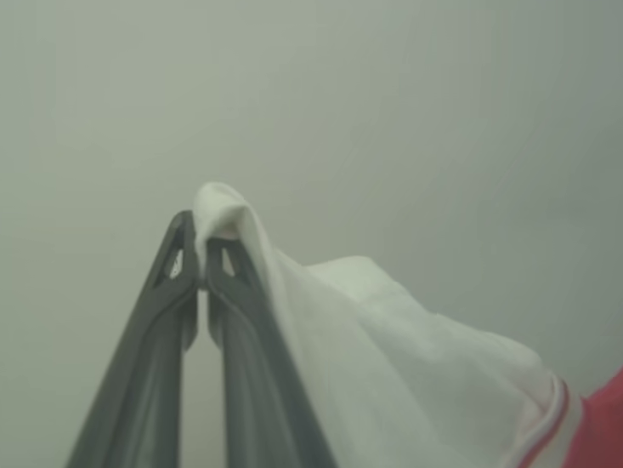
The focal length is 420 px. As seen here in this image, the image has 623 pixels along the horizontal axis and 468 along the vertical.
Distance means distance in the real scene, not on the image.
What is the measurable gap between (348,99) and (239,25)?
6.07 inches

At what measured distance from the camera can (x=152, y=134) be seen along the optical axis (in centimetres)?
42.6

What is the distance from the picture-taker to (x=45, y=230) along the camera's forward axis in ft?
1.290

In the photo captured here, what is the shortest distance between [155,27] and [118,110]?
10.3 cm

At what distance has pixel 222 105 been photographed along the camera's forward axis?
45.0cm

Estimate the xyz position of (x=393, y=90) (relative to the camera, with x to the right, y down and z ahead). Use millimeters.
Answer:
(97, -173, 518)

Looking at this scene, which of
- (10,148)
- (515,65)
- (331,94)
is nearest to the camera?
(10,148)

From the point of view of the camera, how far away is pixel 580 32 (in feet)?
1.997

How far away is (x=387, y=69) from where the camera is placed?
1.686 feet

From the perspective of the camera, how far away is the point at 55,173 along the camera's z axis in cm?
39.4

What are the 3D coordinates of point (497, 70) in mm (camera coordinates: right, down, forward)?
(231, -207, 561)

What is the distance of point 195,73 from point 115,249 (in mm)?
215

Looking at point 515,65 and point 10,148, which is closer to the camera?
point 10,148

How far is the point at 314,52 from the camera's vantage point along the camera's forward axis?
483mm

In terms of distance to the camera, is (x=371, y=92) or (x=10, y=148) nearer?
(x=10, y=148)

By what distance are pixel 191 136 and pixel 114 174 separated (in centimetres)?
9.4

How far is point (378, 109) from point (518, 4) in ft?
0.790

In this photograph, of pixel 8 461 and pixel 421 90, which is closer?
pixel 8 461

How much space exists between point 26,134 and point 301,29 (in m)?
0.330

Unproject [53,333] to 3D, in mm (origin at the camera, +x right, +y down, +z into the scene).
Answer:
(-263, 106, 400)

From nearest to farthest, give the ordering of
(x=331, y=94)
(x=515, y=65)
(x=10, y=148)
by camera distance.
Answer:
(x=10, y=148) < (x=331, y=94) < (x=515, y=65)

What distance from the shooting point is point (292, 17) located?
1.550ft

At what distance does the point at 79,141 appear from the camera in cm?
40.1
